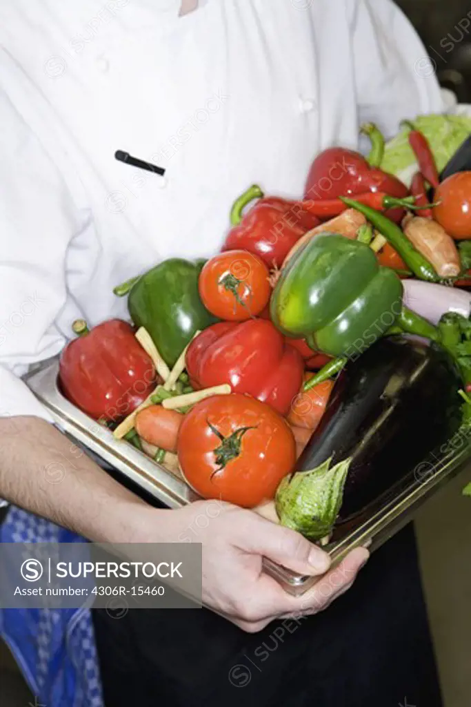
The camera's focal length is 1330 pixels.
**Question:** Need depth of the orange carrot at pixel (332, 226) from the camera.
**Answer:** 108.3 cm

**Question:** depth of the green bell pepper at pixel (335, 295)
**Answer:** 100.9 cm

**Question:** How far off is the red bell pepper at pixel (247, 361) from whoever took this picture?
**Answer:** 100.3 cm

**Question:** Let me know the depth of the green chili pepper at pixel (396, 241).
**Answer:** 110.0 cm

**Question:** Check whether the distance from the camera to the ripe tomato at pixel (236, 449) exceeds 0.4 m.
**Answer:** Yes

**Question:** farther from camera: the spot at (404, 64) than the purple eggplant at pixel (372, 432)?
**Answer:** Yes

